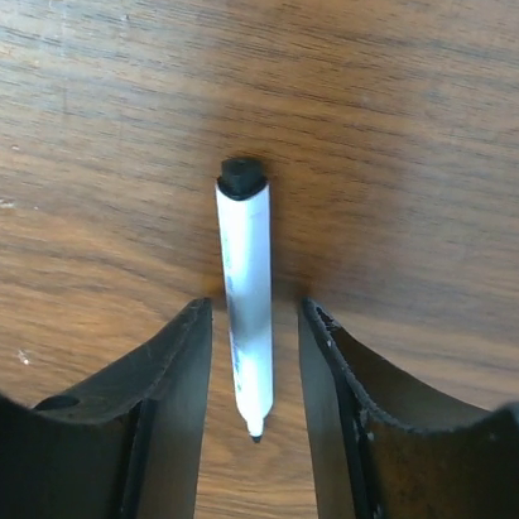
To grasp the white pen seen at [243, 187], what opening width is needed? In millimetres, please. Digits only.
12
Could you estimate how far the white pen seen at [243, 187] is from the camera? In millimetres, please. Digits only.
123
